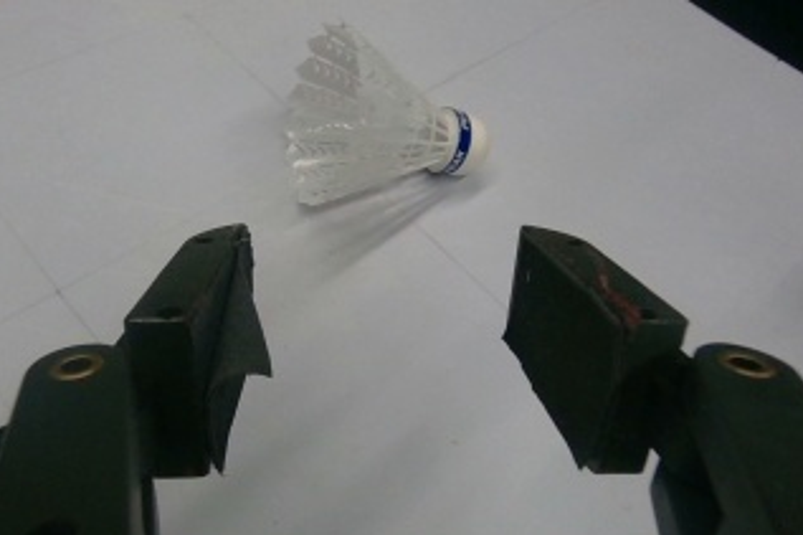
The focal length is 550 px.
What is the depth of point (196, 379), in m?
0.08
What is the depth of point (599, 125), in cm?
27.4
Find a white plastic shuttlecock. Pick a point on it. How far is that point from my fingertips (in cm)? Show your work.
Where the fingertips would meet: at (379, 280), depth ≈ 10.8 cm
White plastic shuttlecock: at (383, 107), depth ≈ 18.6 cm
Ahead = object depth − fingertip depth = 18.6 − 10.8 = 7.8 cm
Right of the fingertips ≈ 0.5 cm
Down from the fingertips ≈ -6.2 cm
Distance = √(ahead² + right² + down²) = √(7.8² + 0.5² + (-6.2)²) = 10.0 cm
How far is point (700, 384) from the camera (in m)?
0.07
